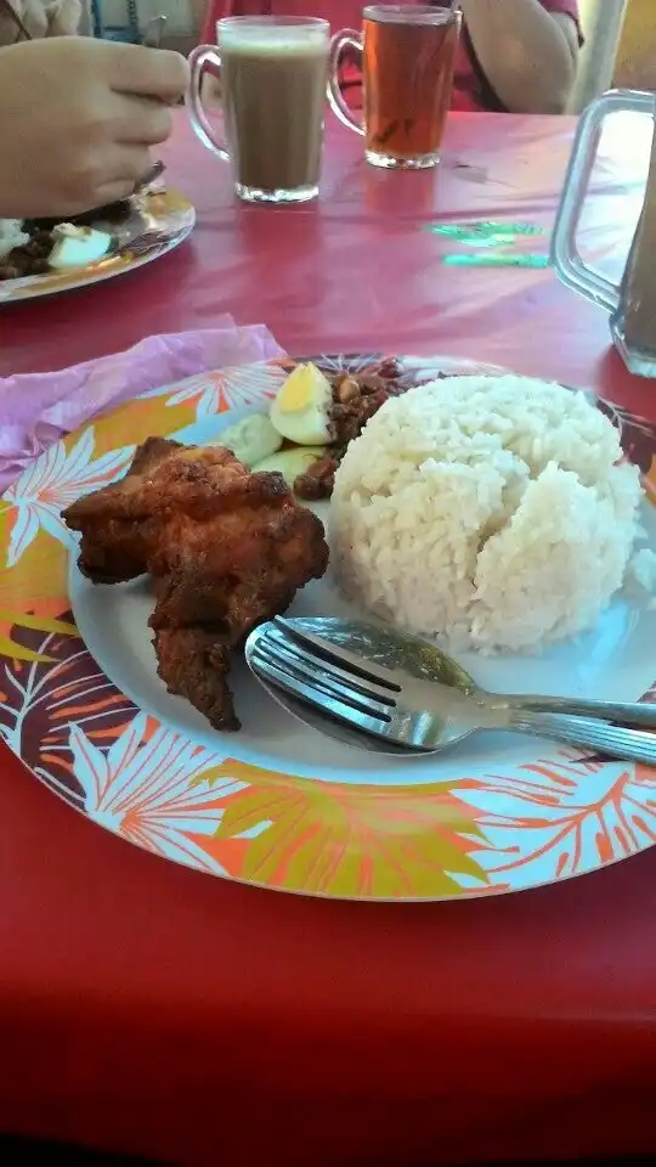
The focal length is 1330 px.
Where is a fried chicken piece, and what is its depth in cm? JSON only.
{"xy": [202, 557], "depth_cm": 45.9}
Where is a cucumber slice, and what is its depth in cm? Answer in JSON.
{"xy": [292, 461], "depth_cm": 58.6}
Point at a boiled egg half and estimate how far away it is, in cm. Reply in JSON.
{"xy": [304, 407], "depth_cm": 58.9}
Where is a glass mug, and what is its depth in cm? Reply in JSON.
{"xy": [266, 103], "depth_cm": 78.4}
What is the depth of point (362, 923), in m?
0.373
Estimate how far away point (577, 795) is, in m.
0.389
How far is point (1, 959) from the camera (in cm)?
35.9
